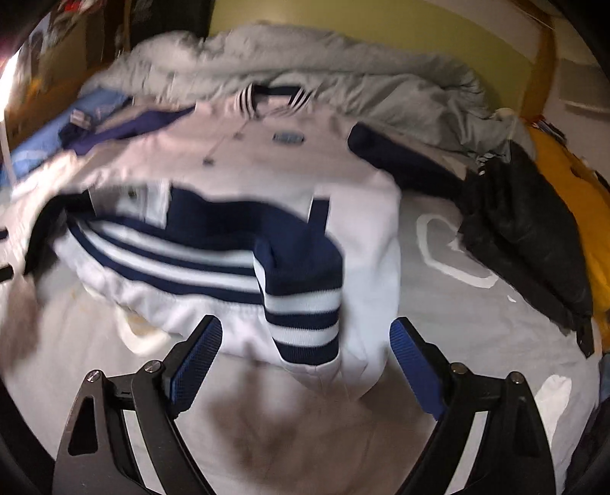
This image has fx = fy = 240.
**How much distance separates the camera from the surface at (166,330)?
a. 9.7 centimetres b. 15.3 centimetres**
b. 15.3 centimetres

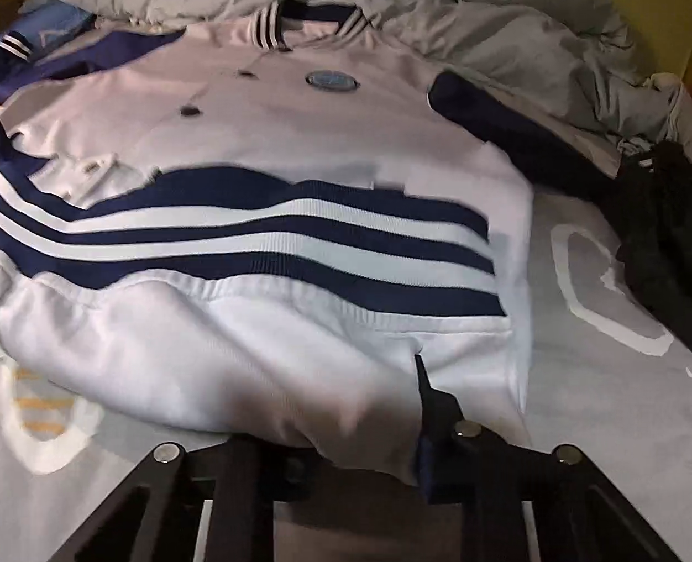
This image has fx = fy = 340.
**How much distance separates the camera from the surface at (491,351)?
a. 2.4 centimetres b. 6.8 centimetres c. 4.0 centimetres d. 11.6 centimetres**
d. 11.6 centimetres

